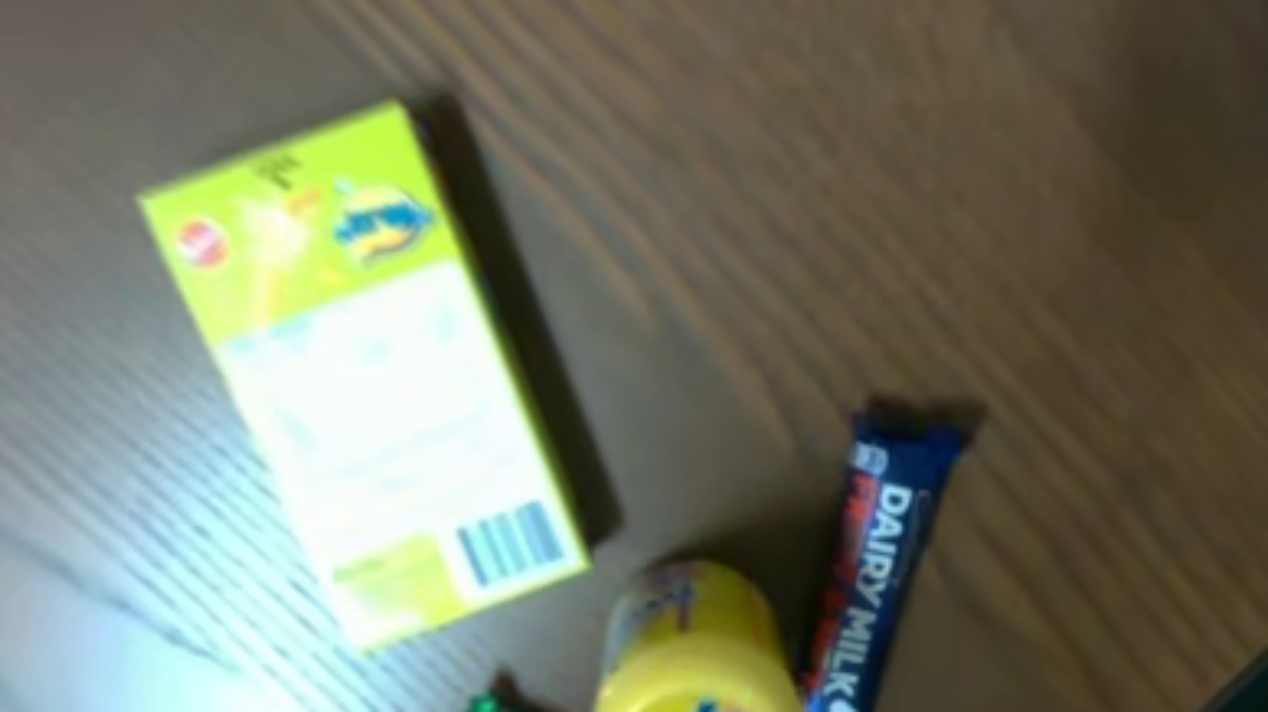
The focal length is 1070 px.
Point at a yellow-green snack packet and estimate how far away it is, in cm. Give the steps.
Position in the image: (305, 230)
Opposite edges: (271, 148), (463, 613)
Apparent size = sqrt((463 - 271)^2 + (613 - 148)^2) = 503 px
Physical size ≈ 14.6 cm
Distance = focal length * physical size / apparent size = 1070 * 14.6 / 503 = 31.1 cm
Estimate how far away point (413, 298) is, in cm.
31.1
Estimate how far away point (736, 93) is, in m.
0.332
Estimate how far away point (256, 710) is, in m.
0.360
